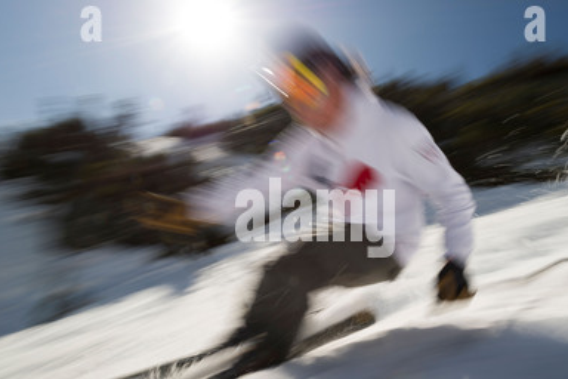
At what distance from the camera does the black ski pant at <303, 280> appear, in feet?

6.4 ft

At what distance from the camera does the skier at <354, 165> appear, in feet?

6.3 ft

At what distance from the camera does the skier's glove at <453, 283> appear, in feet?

5.9 ft

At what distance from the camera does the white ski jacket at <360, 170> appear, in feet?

6.3 ft

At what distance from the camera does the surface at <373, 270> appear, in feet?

6.5 ft

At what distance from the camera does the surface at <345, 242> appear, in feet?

6.4 ft

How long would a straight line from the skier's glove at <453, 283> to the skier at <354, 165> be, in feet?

1.8 ft

